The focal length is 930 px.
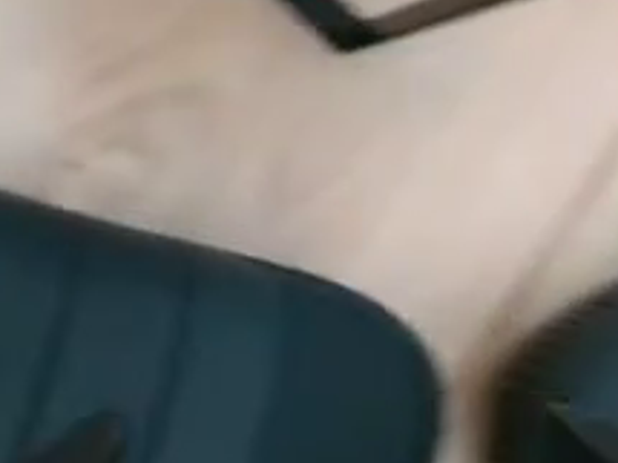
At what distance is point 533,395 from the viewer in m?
0.253

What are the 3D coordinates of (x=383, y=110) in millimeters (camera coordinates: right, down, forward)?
(20, -32, 255)

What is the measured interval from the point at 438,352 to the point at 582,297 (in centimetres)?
5.2

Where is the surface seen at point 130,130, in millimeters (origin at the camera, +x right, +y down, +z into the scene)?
(-44, -24, 226)

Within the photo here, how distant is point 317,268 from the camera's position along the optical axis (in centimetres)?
25.0

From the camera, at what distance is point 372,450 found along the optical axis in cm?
23.0

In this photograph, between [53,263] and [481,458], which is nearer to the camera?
[53,263]

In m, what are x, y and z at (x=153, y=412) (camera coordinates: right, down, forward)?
(-0.032, 0.037, 0.187)

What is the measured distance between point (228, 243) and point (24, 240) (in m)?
0.072

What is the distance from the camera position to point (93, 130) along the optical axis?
0.730ft

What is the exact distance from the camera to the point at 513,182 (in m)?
0.275

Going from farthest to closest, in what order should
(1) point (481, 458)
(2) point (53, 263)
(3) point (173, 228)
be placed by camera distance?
1. (1) point (481, 458)
2. (3) point (173, 228)
3. (2) point (53, 263)

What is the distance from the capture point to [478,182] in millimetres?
269

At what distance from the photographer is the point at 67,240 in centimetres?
17.9

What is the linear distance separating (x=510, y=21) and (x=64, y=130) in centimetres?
13.0

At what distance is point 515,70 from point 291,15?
71 millimetres

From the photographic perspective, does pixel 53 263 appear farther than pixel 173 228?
No

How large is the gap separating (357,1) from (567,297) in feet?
0.359

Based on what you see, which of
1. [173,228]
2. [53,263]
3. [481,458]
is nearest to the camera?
[53,263]

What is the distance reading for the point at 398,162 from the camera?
0.258 meters

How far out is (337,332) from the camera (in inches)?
8.53
